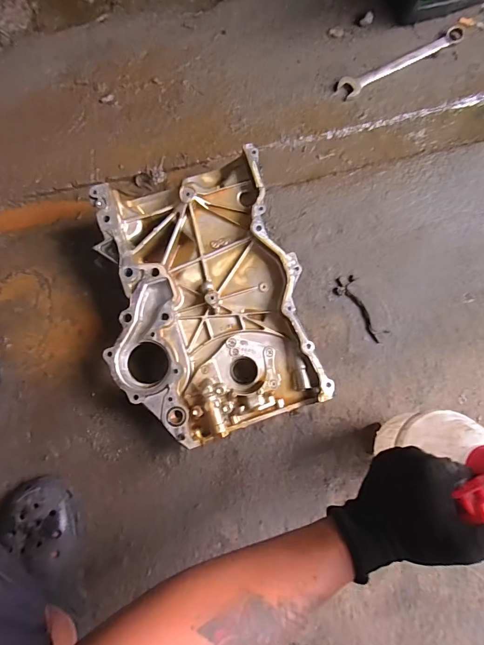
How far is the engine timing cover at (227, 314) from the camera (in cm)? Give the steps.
Edges: (109, 185), (186, 448)
Real size across the view ≈ 41.6 cm
Apparent size = √((186 − 109)² + (448 − 185)²) = 274 px
Focal length ≈ 360 px
Distance from the camera = focal length × real size / apparent size = 360 × 41.6 / 274 = 54.7 cm
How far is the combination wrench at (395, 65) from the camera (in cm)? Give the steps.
Edges: (335, 92), (464, 28)
Real size across the view ≈ 26.2 cm
Apparent size = √((464 − 335)² + (92 − 28)²) = 144 px
Distance from the camera = focal length × real size / apparent size = 360 × 26.2 / 144 = 65.5 cm
